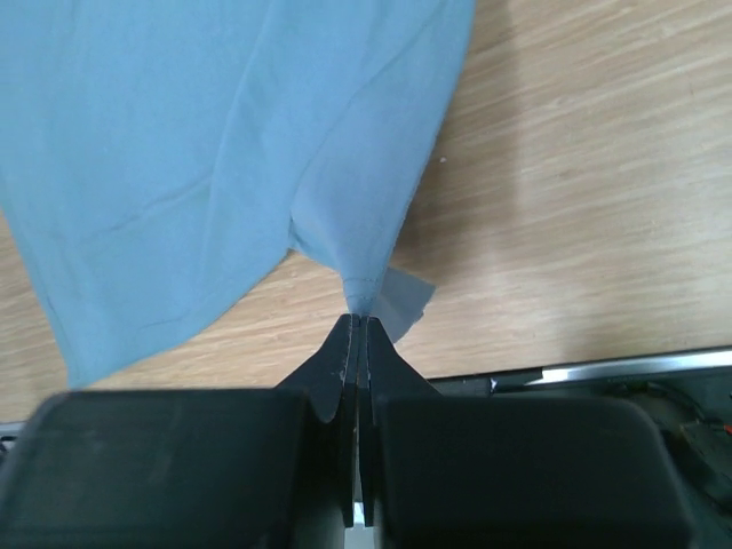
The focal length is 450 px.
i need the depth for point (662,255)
around 0.276 meters
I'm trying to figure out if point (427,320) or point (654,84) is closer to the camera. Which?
point (654,84)
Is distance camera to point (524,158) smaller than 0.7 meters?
yep
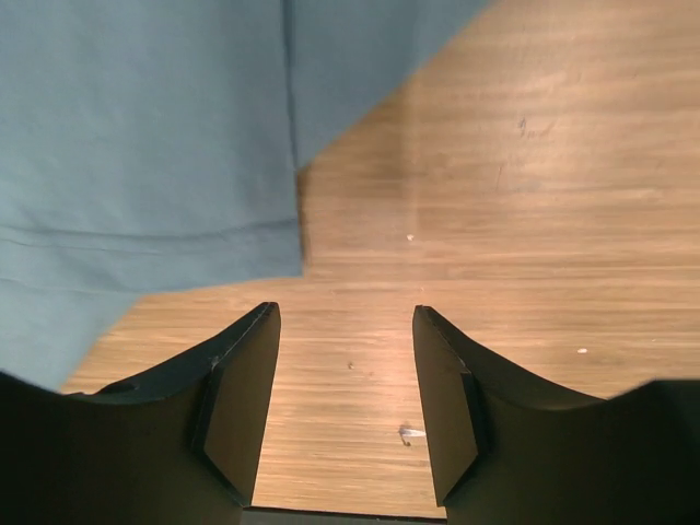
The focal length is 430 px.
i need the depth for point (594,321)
around 0.191 meters
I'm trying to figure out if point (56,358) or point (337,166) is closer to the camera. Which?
point (337,166)
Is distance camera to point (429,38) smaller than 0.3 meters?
yep
